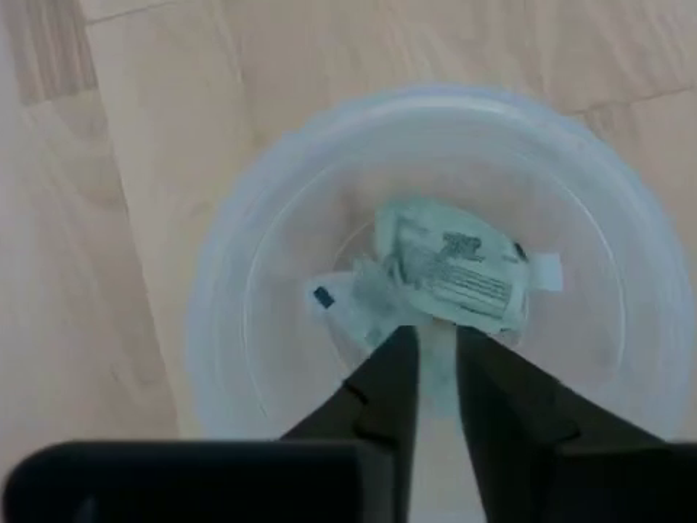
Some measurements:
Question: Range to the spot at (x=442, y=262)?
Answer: 0.131 metres

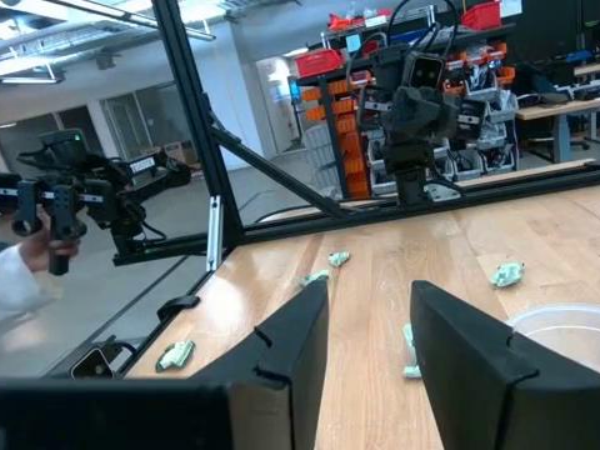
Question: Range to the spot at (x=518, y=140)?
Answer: 2.806 metres

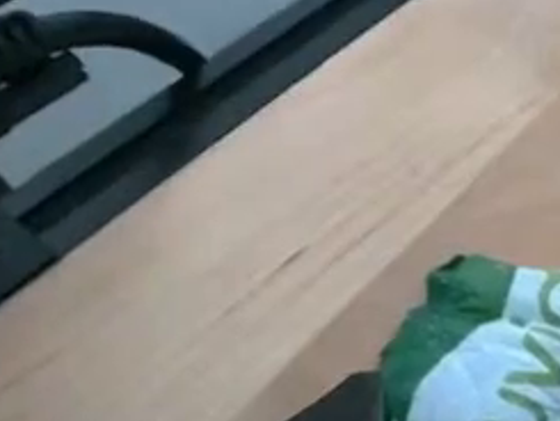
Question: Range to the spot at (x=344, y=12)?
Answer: 0.151 metres

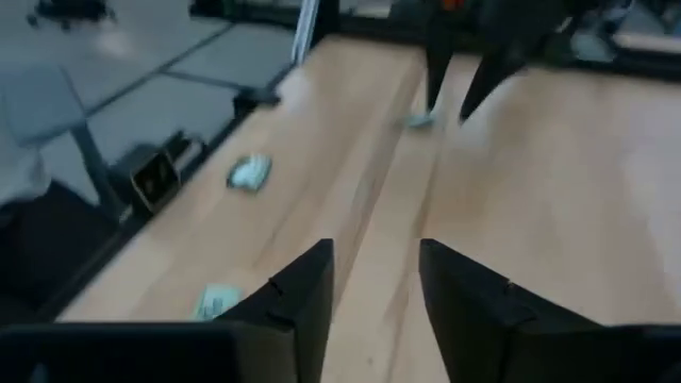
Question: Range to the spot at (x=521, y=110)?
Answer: 0.438 metres

